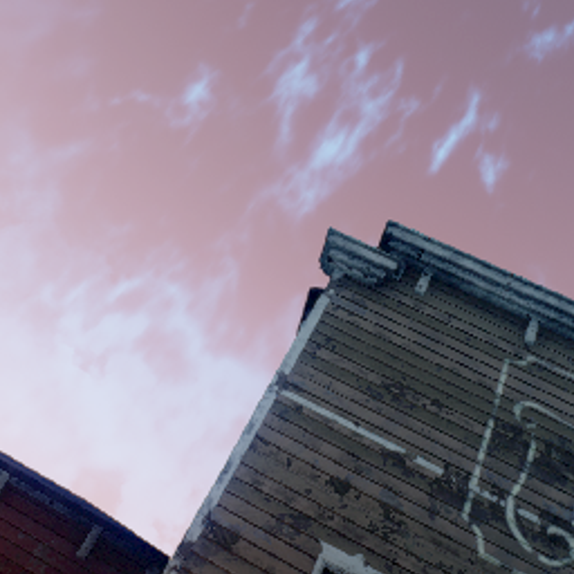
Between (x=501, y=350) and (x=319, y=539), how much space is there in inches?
174

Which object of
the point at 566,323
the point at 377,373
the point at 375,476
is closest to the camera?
the point at 375,476

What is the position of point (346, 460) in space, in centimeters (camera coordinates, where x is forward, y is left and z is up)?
(1010, -82, -232)

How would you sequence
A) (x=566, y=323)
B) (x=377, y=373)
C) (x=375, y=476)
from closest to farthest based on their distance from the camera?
1. (x=375, y=476)
2. (x=377, y=373)
3. (x=566, y=323)

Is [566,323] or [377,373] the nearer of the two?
[377,373]

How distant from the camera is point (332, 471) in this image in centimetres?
996

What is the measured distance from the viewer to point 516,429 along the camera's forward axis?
35.8 feet

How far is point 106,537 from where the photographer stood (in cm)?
1181

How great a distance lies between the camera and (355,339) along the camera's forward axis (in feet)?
37.5

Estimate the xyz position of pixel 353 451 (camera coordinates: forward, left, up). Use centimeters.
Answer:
(1020, -92, -222)

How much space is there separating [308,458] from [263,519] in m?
1.03

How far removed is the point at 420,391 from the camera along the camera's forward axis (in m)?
11.0

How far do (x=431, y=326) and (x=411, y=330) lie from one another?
0.37 m

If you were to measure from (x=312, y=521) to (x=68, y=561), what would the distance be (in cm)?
437

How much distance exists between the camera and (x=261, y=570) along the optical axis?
9045 mm

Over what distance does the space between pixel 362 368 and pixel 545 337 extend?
10.9 feet

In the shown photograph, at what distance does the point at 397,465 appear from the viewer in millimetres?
10205

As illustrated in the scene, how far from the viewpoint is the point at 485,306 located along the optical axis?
1230cm

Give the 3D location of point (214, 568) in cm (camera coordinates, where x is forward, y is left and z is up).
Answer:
(896, 86, -330)

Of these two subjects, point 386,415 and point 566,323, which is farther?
point 566,323

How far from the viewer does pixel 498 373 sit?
11.5m

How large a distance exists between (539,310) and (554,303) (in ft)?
0.95
